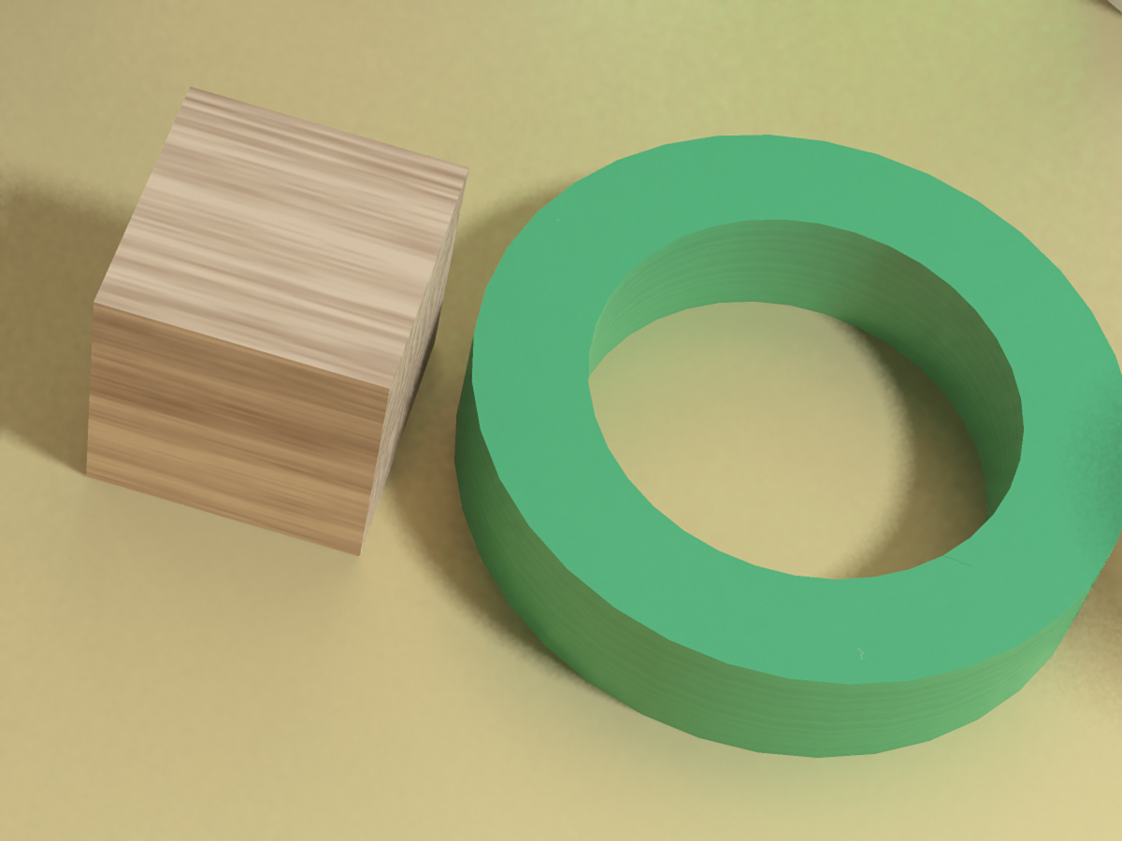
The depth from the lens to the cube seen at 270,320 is 47.1 centimetres.
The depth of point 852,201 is 53.7 centimetres.
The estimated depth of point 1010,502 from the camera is 50.3 centimetres.
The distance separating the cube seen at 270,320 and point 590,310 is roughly 6.6 centimetres.
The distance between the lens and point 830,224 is 53.3 centimetres.
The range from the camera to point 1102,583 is 52.6 centimetres.
